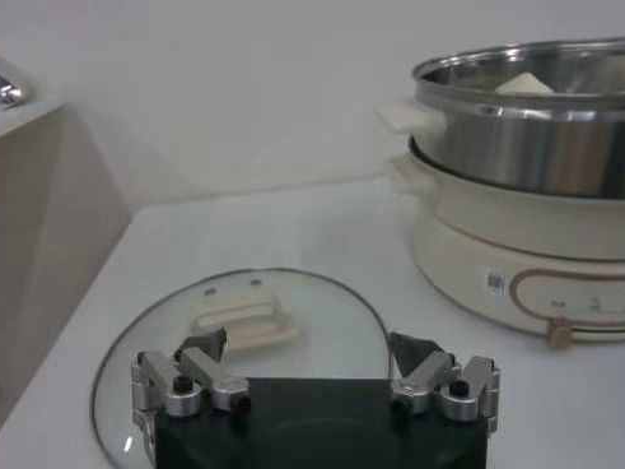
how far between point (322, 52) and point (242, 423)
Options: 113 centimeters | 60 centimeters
60 centimeters
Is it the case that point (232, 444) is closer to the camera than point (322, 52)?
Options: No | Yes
Yes
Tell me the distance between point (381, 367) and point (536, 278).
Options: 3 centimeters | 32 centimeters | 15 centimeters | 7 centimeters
15 centimeters
